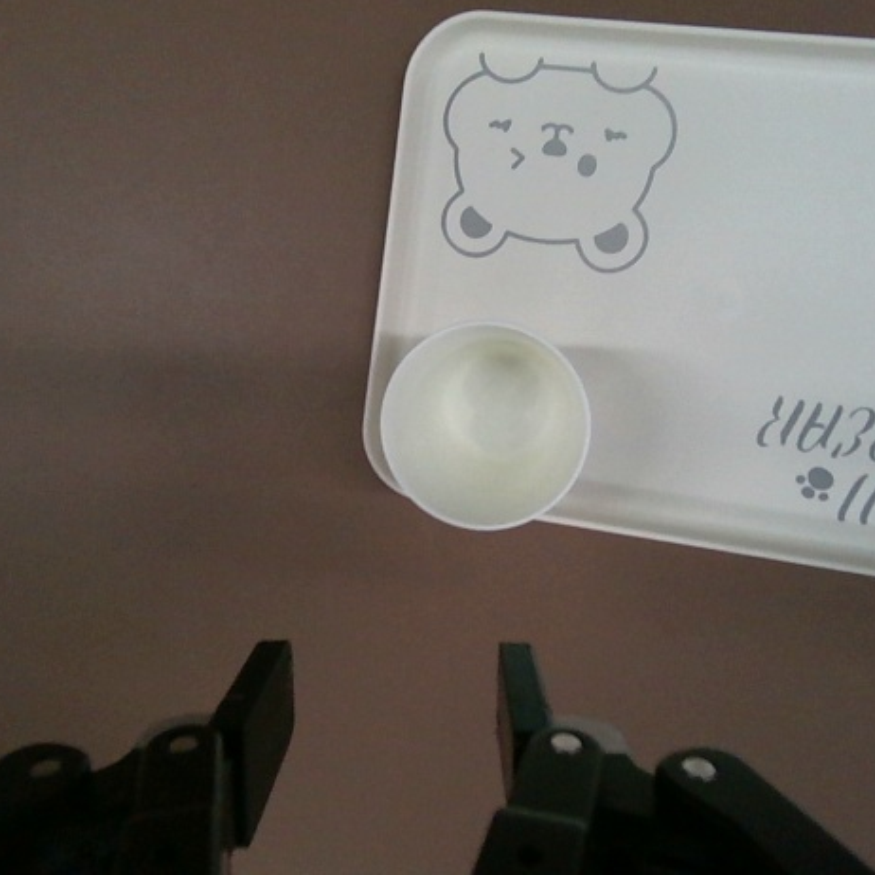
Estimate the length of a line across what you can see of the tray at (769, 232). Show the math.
Real size ≈ 22.4 cm
Edges: (697, 544), (733, 30)
Size in pixels = √((733 − 697)² + (544 − 30)²) = 515 px
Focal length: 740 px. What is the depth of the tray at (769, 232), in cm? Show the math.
Distance = focal length × real size ÷ size in pixels = 740 × 22.4 ÷ 515 = 32.2 cm
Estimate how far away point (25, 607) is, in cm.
40.8
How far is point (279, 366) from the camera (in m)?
0.37
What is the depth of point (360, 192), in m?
0.35
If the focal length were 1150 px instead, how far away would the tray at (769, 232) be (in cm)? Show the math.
Distance = focal length × real size ÷ size in pixels = 1150 × 22.4 ÷ 515 = 50.0 cm
